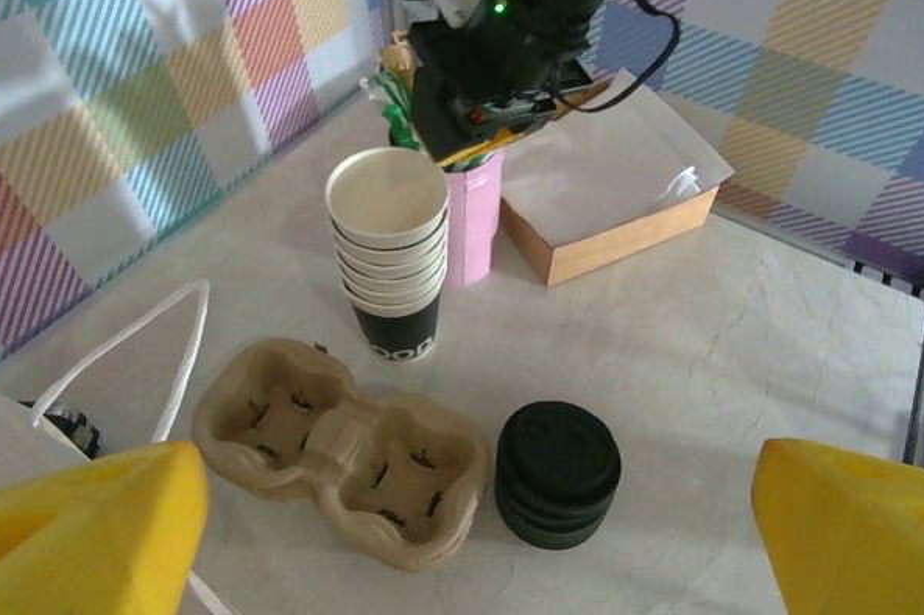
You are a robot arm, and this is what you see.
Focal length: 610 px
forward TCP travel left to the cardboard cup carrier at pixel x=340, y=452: 10.0 in
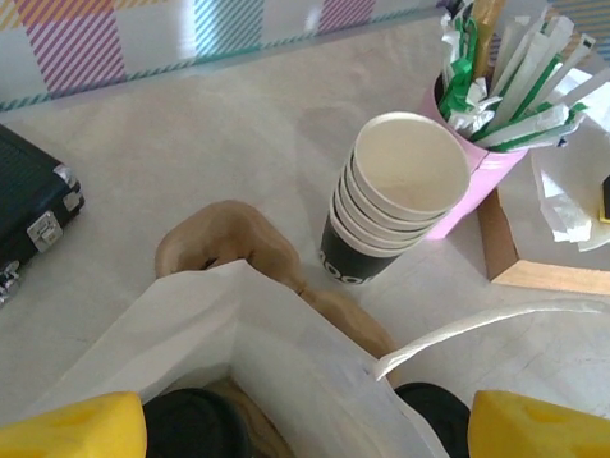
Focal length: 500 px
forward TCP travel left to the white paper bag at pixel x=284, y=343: 5.3 in
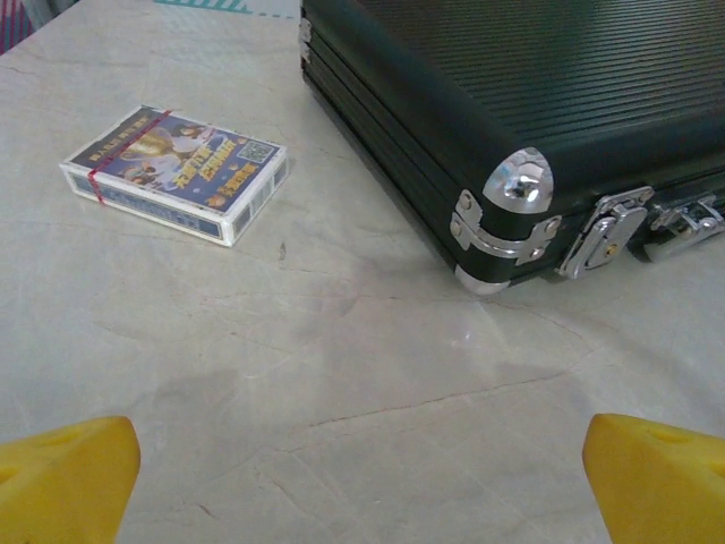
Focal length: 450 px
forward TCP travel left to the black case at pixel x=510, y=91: 4.6 in
